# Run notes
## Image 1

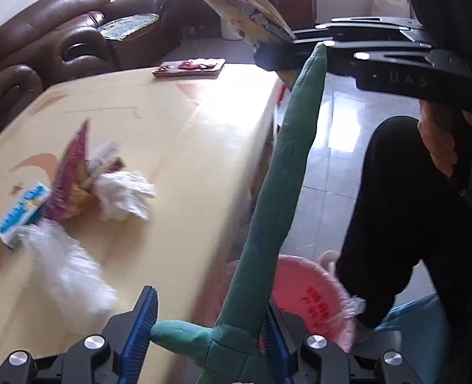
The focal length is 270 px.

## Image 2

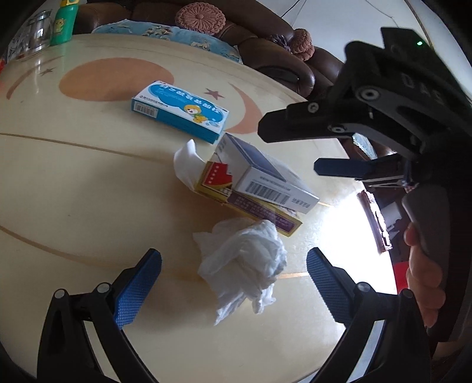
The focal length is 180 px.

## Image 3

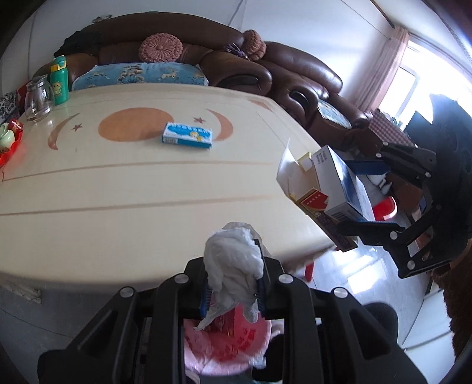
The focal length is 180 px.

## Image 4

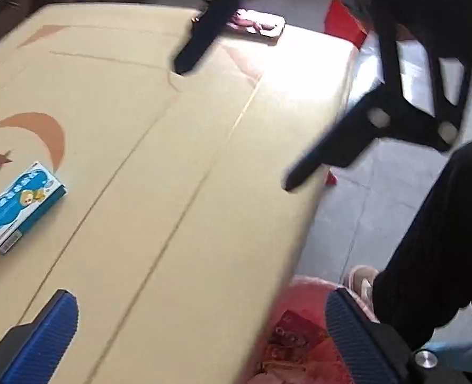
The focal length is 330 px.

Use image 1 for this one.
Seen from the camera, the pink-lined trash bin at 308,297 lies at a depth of forty-nine centimetres.
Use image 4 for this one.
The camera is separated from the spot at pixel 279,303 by thirty centimetres.
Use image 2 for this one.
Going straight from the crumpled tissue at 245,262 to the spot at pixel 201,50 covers sixty-three centimetres.
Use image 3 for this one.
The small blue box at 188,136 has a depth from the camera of thirty-seven centimetres.
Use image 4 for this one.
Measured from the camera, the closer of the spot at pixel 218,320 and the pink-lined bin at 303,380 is the spot at pixel 218,320.
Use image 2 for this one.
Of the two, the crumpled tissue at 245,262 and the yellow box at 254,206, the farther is the yellow box.
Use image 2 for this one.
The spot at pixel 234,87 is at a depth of thirty-four centimetres.
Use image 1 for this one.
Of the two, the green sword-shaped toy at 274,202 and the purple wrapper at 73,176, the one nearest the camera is the green sword-shaped toy.
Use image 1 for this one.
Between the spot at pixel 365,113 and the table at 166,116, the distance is one hundred nineteen centimetres.
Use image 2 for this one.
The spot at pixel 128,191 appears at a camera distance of thirteen centimetres.
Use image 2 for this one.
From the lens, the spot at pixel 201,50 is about forty-three centimetres away.
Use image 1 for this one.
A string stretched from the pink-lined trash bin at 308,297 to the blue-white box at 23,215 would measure fifty-three centimetres.
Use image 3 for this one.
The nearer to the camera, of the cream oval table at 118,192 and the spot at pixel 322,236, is the cream oval table at 118,192.
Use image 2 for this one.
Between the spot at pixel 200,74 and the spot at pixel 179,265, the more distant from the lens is the spot at pixel 200,74.
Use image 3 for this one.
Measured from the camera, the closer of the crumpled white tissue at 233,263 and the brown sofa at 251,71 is the crumpled white tissue.
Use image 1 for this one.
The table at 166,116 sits forty-five centimetres from the camera.
